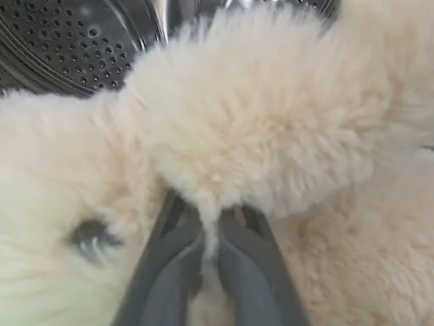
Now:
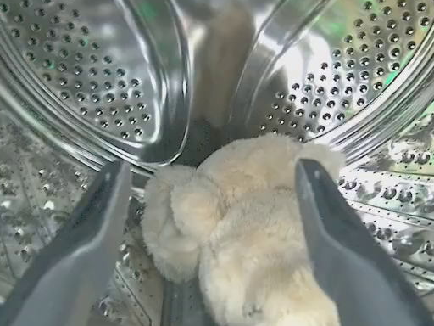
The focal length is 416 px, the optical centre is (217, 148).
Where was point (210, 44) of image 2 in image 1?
[170, 2]
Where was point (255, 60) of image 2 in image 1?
[208, 6]
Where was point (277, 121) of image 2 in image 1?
hidden
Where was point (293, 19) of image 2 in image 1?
out of view
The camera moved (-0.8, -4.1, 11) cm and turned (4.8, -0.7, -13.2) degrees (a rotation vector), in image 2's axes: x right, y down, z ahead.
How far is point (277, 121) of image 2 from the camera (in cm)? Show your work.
Same point in image 1: hidden, so can't triangulate
Depth by eye ≈ 50.4 cm
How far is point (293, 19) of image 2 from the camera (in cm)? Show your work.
Same point in image 1: out of view, so can't triangulate
Depth by eye ≈ 45.3 cm
